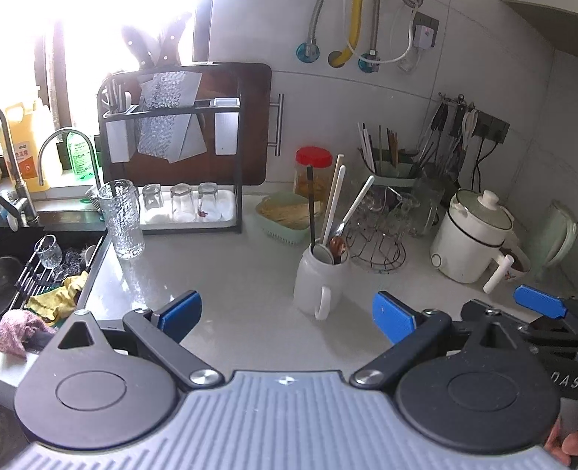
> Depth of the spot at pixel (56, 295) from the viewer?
Close to 48.7cm.
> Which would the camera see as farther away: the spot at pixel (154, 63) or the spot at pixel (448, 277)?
The spot at pixel (448, 277) is the more distant one.
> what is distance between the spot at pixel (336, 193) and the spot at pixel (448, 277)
Around 43.6cm, point to point.
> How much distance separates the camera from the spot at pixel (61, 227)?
Somewhere near 58.6cm.
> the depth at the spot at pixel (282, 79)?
Estimated at 60.1cm.
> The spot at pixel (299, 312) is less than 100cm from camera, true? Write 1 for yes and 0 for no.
1
